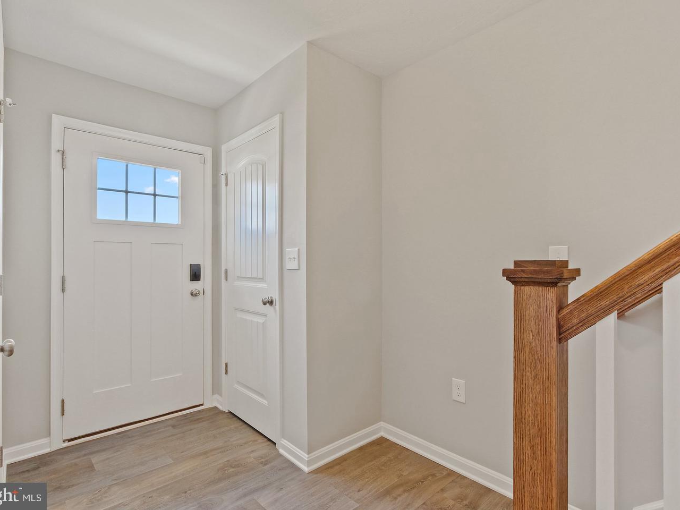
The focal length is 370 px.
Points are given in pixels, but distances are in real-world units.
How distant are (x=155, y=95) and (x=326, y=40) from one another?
57.5 inches

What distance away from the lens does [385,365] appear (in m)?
2.50

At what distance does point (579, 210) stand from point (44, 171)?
3001mm

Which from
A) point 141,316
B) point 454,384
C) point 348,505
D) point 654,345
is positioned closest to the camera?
point 654,345

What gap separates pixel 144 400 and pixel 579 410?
269 cm

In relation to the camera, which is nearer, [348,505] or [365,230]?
[348,505]

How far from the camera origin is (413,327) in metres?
2.33

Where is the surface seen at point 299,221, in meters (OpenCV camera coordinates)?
(-0.23, -0.20, 2.17)

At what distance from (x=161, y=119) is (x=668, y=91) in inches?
118

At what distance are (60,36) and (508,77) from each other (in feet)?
8.05

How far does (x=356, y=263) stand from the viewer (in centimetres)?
237

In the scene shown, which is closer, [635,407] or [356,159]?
[635,407]

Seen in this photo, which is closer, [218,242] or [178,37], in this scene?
[178,37]

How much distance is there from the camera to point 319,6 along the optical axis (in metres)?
1.83

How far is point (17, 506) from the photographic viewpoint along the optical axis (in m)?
1.22

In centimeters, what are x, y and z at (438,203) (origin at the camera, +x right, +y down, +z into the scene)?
(58, -30, 219)

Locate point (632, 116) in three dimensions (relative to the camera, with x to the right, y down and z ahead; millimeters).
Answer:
(1193, -565, 1492)

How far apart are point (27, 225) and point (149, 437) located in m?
1.52

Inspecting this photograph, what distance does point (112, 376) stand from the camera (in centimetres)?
254

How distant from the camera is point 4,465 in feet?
6.55

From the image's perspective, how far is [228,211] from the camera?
286cm

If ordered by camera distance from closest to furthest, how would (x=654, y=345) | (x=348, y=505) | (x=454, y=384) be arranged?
1. (x=654, y=345)
2. (x=348, y=505)
3. (x=454, y=384)

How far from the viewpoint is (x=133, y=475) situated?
6.67 feet
